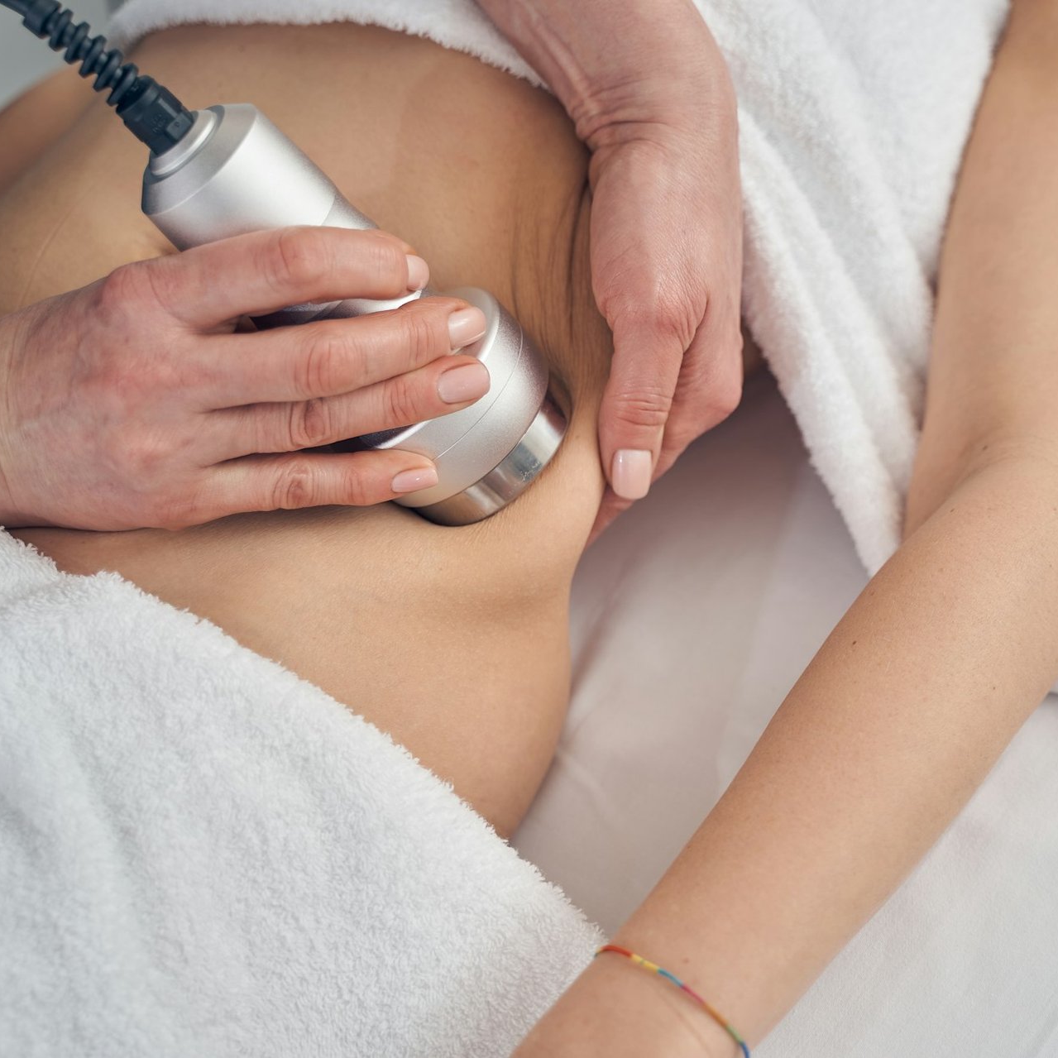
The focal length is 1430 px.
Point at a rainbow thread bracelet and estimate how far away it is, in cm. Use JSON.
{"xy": [682, 988], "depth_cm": 44.2}
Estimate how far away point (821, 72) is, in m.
0.601
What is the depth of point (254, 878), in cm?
45.5
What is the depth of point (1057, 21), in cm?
62.9
